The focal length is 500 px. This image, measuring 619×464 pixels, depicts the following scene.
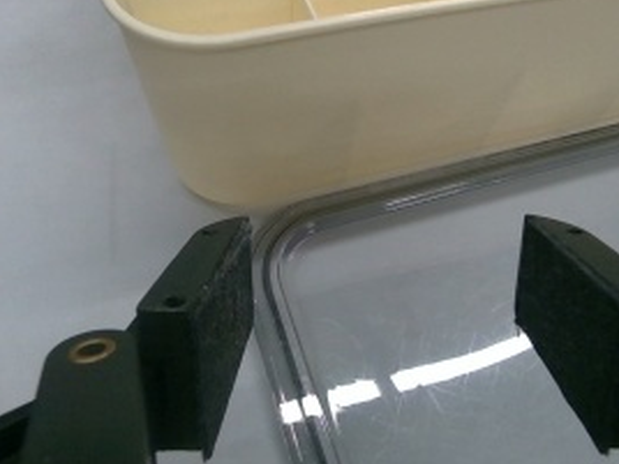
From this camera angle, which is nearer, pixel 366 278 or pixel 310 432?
pixel 310 432

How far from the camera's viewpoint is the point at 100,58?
21.8cm

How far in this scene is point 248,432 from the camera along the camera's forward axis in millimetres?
141

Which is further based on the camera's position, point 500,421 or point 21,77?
point 21,77

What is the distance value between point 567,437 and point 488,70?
112 mm

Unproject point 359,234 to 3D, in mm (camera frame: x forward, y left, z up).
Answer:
(177, -18, -1)

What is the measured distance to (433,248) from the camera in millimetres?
175

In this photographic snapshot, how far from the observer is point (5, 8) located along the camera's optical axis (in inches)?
9.22

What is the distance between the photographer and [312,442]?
0.140 metres

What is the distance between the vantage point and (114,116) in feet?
0.661

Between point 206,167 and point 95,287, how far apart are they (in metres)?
0.053

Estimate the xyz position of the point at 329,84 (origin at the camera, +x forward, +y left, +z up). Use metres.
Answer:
(0.134, -0.006, 0.040)

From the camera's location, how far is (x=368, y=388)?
149 mm

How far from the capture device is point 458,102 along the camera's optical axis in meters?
0.158

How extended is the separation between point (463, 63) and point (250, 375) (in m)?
0.111

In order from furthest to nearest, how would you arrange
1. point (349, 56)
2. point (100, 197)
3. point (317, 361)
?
1. point (100, 197)
2. point (317, 361)
3. point (349, 56)

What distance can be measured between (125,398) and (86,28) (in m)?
0.218

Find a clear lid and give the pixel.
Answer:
[278, 282]
